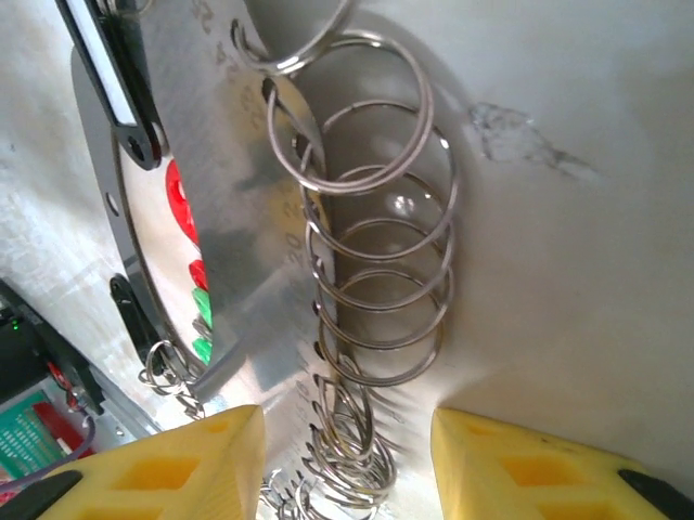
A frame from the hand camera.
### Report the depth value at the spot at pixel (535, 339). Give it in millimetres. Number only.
67

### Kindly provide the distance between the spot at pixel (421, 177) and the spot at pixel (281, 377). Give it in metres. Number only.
0.073

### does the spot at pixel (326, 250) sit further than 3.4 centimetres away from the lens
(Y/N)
Y.

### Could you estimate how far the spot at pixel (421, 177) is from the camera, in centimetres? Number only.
6.5

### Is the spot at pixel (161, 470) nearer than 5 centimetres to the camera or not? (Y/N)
N.

